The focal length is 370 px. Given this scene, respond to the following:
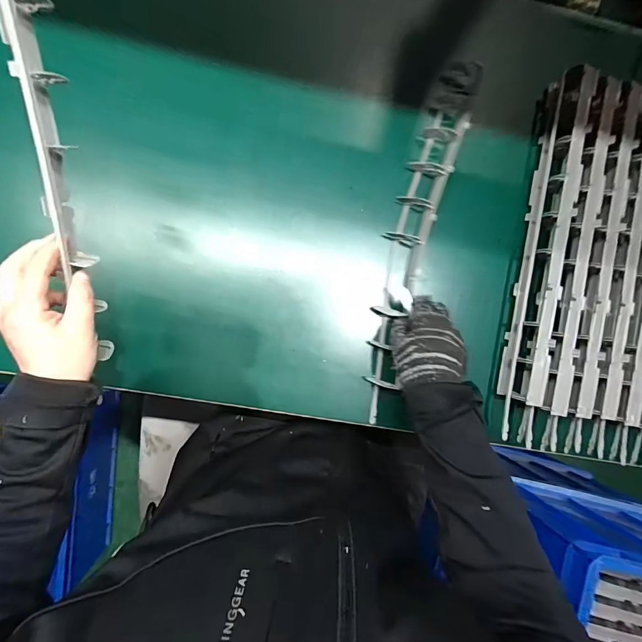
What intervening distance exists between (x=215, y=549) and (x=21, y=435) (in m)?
0.199

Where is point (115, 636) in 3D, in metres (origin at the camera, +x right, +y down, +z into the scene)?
(-0.093, 0.143, 0.167)

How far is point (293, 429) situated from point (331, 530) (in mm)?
240

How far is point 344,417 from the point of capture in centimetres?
46.8

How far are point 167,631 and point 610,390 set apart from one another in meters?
0.514

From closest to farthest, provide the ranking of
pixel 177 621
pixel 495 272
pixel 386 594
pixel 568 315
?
pixel 177 621 → pixel 386 594 → pixel 568 315 → pixel 495 272

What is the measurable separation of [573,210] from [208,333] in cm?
47.5

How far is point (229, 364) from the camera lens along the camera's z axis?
45.2 centimetres

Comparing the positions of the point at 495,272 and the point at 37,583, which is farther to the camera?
the point at 495,272

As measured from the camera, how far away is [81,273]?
1.076 ft

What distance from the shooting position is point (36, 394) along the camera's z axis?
29.8cm

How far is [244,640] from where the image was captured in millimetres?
168

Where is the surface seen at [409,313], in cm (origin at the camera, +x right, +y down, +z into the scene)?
(10.8, -1.0, 45.1)

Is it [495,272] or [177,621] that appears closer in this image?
[177,621]

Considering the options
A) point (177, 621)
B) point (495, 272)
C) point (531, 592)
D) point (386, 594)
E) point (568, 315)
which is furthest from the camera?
point (495, 272)

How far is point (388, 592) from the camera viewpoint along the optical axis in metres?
0.210

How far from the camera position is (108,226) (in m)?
0.429

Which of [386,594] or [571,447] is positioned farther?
[571,447]

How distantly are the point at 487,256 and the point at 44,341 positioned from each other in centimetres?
51.1

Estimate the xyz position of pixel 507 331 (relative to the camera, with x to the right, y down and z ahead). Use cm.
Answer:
(24.9, 1.4, 49.2)

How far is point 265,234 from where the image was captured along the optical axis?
1.535ft

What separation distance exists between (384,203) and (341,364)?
0.705ft

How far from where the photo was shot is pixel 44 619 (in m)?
0.182
